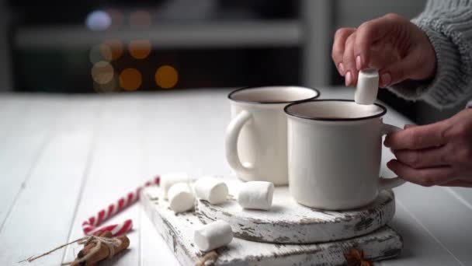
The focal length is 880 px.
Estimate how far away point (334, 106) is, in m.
0.774
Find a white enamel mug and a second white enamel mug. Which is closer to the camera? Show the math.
White enamel mug: at (336, 152), depth ≈ 71.5 cm
Second white enamel mug: at (261, 131), depth ≈ 79.3 cm
Compare the depths: 71.5 < 79.3
Answer: white enamel mug
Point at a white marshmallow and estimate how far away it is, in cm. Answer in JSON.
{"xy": [213, 236], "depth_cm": 70.1}
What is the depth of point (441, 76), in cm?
87.7
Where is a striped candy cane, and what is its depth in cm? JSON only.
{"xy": [112, 211], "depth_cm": 84.1}
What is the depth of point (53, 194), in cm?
89.6
